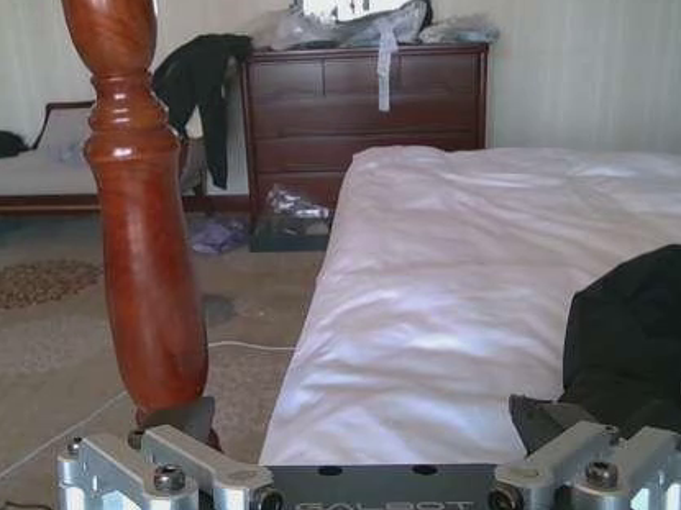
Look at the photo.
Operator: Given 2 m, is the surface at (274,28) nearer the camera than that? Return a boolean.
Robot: false
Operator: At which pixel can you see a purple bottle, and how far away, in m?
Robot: I can't find the purple bottle in this picture.
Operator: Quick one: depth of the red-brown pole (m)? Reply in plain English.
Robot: From the viewpoint of this photo, the red-brown pole is 0.60 m away.
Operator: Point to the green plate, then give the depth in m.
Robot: I can't see the green plate here.
